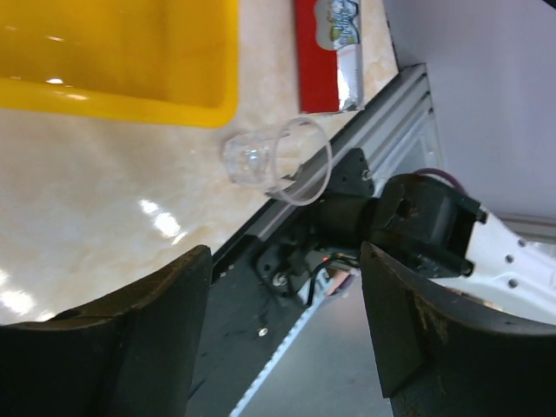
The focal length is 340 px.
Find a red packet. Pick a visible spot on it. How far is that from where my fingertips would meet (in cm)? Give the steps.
Where the fingertips would meet: pixel (284, 252), depth ≈ 14.9 cm
Red packet: pixel (328, 23), depth ≈ 30.1 cm
Ahead = object depth − fingertip depth = 30.1 − 14.9 = 15.2 cm
Right of the fingertips ≈ 4.0 cm
Down from the fingertips ≈ -18.4 cm
Total distance = √(ahead² + right² + down²) = √(15.2² + 4.0² + (-18.4)²) = 24.2 cm
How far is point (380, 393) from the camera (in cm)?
52.6
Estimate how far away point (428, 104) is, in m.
0.538
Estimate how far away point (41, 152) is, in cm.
19.5
